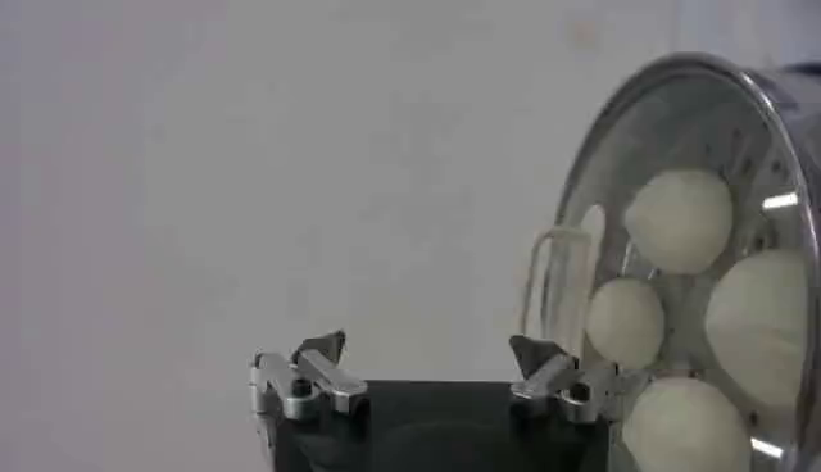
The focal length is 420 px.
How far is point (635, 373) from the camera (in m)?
0.347
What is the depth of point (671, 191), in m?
0.275
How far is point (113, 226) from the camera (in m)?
0.587
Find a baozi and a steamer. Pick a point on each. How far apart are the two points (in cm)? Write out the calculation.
Baozi: at (680, 218), depth ≈ 27.1 cm
Steamer: at (668, 89), depth ≈ 27.0 cm
Offset in the image plane ≈ 8.4 cm
Depth offset = 27.1 − 27.0 = 0.1 cm
Total distance = √(offset in the image plane² + depth offset²) = √(8.4² + 0.1²) = 8.4 cm
